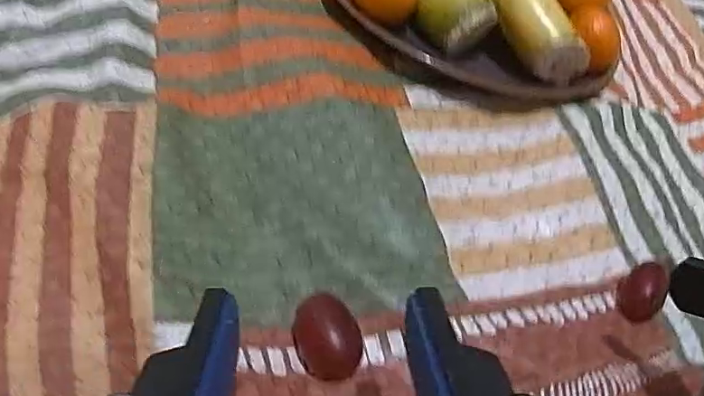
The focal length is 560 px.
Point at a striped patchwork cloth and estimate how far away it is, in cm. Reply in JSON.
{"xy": [70, 92], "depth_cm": 21.8}
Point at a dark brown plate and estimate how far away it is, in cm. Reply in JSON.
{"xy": [496, 63], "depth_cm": 28.5}
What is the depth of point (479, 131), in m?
0.254
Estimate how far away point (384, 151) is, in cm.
23.0
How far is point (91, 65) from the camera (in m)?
0.231
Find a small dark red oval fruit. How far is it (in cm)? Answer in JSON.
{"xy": [325, 329], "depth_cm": 16.5}
